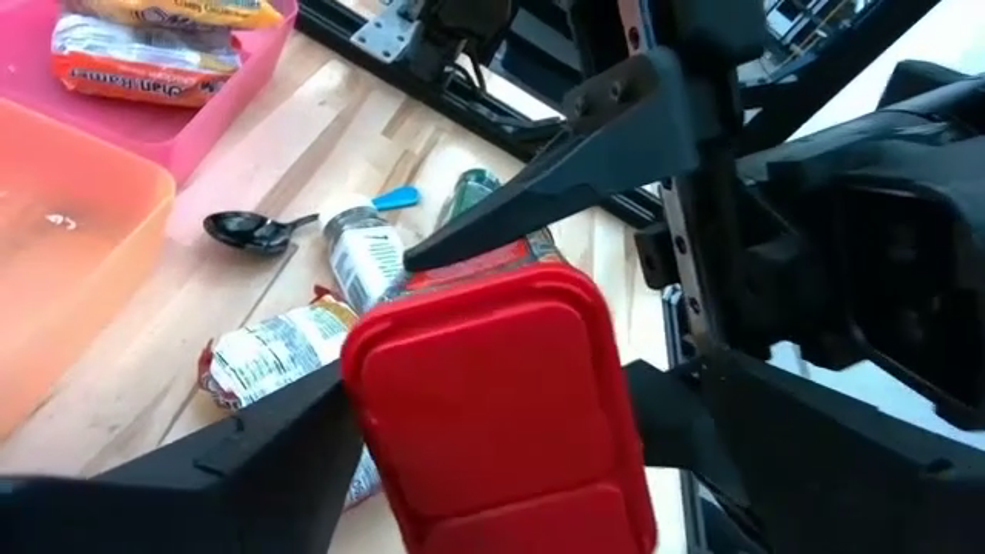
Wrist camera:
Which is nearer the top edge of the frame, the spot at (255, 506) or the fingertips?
The fingertips.
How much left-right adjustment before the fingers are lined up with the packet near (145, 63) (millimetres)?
Left: 261 mm.
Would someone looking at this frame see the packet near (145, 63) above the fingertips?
Yes.
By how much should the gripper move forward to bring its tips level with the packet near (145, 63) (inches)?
11.2 in.
